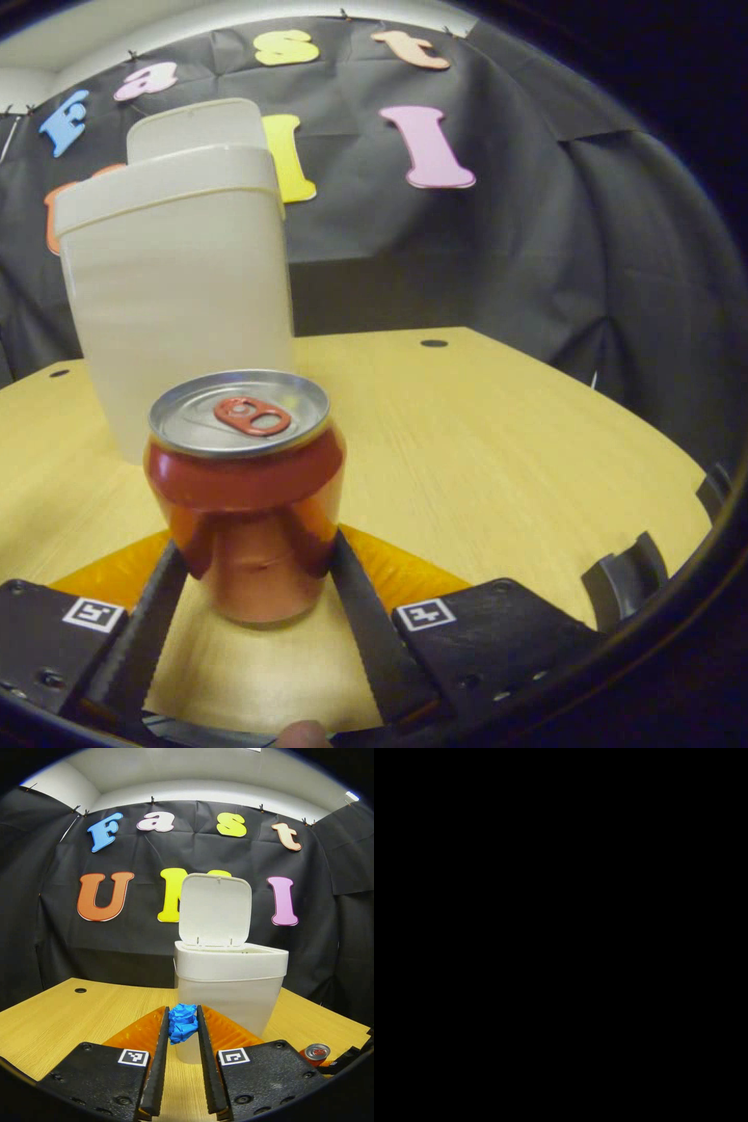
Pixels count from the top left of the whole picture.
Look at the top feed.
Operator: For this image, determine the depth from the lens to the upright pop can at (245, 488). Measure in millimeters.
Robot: ~75 mm
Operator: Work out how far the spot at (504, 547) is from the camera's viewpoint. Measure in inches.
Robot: ~6.9 in
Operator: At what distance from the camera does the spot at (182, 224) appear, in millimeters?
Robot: ~186 mm
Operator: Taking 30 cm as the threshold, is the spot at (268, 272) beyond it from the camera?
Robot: no
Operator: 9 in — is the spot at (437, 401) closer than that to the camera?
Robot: no
